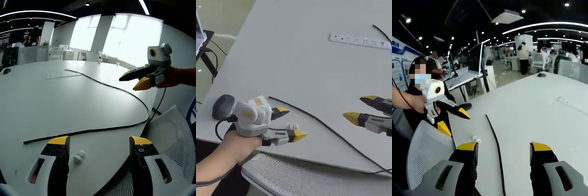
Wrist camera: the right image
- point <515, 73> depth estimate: 385 cm
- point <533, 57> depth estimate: 260 cm
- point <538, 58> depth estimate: 246 cm
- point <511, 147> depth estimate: 25 cm
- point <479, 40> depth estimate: 61 cm
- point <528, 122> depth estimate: 33 cm
